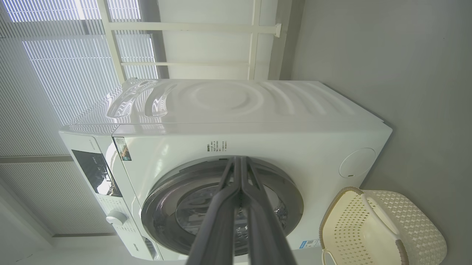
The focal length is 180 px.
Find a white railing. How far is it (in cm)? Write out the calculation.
Position in the image: (253, 28)
Edges: (107, 41), (257, 41)
Apparent span = 257 − 107 = 150 px
Real span ≈ 92.5 cm
Depth = focal length × real span / apparent span = 180 × 92.5 / 150 = 111.0 cm
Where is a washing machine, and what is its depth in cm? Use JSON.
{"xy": [153, 142], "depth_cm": 41.1}
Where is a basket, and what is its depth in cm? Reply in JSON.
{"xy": [408, 238], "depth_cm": 33.7}
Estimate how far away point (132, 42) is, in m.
1.217
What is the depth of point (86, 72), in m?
1.301
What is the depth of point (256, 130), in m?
0.433
